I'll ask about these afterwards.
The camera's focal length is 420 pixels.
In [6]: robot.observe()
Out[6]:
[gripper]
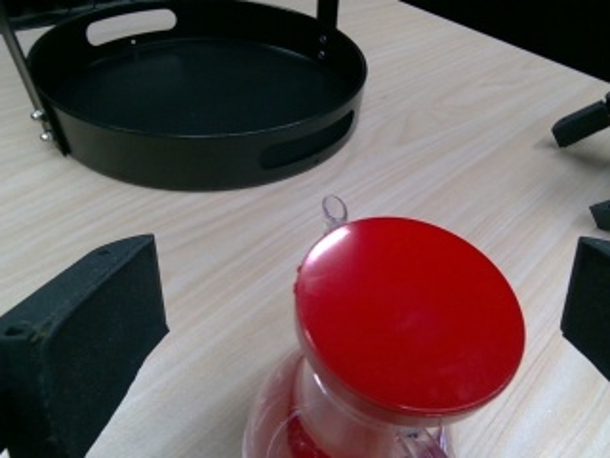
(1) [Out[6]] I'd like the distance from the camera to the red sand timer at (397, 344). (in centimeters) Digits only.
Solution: 7.2
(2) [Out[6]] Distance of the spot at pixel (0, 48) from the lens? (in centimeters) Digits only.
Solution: 39.4
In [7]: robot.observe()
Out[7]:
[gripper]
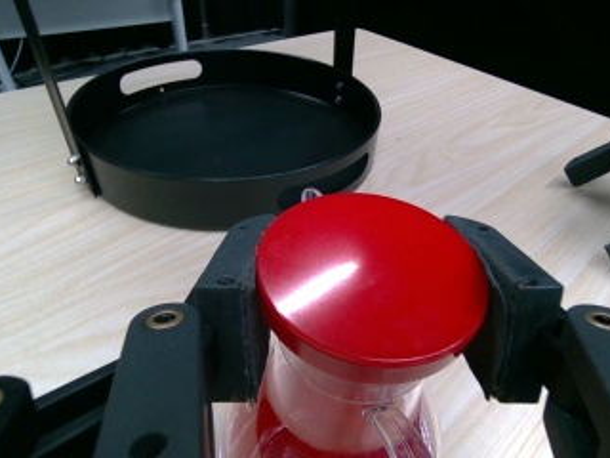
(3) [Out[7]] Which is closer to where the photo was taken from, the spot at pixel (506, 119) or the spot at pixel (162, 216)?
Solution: spot at pixel (162, 216)
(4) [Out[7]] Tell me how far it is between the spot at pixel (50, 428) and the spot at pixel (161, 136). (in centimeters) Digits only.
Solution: 34.3
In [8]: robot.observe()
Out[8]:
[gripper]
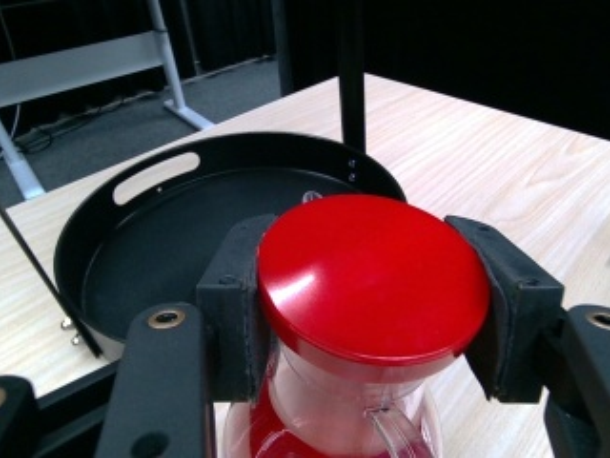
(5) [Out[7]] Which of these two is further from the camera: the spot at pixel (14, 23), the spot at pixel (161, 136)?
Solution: spot at pixel (14, 23)
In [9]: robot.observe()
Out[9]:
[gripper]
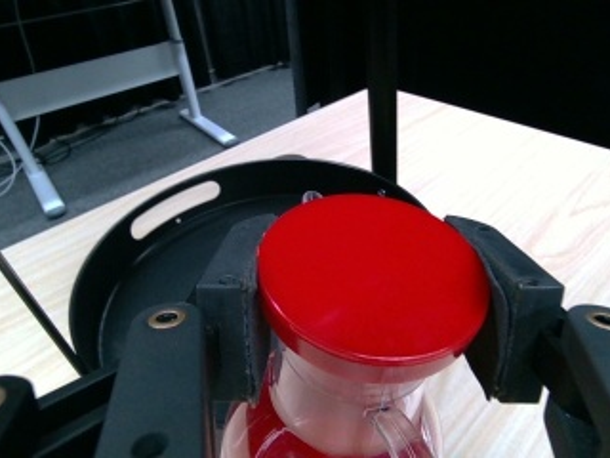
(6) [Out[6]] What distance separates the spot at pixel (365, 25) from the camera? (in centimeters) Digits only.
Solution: 50.6
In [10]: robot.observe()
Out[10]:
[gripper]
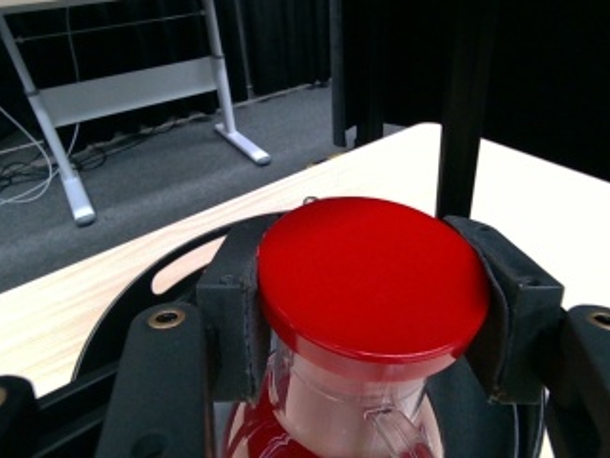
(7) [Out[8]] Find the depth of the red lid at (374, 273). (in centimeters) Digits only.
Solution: 8.0
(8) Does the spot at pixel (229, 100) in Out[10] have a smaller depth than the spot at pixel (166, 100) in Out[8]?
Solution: yes
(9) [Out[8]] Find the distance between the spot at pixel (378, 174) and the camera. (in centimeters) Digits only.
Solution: 34.3
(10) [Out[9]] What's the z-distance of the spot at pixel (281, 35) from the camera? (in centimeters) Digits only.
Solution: 261.1
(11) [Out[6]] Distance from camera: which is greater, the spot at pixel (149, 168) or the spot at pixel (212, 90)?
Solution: spot at pixel (212, 90)
